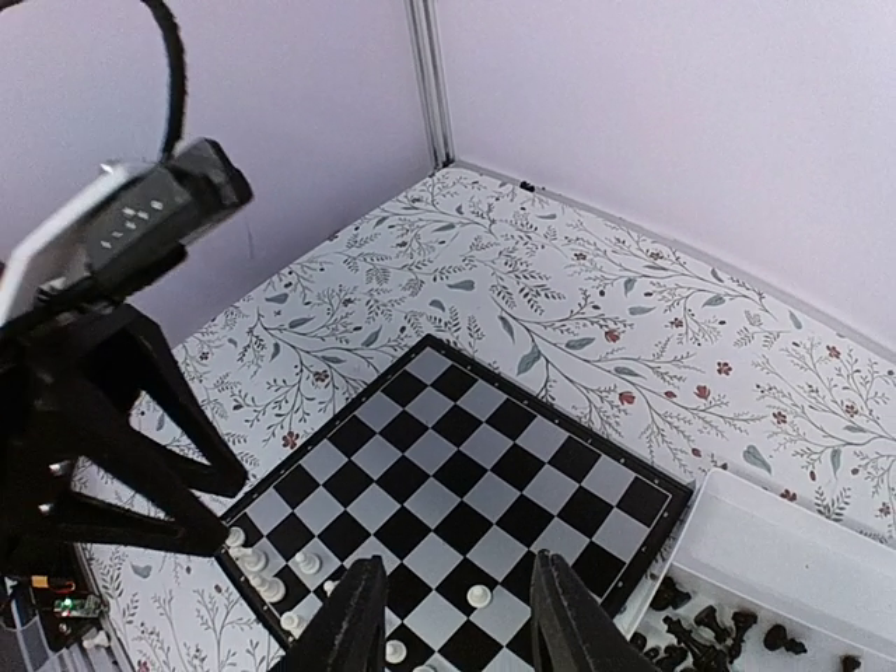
> Estimate the gripper-frame move that brings the fingertips to the white two-compartment tray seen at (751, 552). (in cm)
22.4 to the right, then 18.2 down, then 12.4 forward
> Check the distance from my fingertips to the board seen at (445, 475). (in cm)
26.9
> Do we move right or left to line up with the white pawn seen at (310, 563)?
left
> Forward distance along the gripper's pointing direction, fingertips to the white pawn seen at (310, 563)? (in cm)
14.9
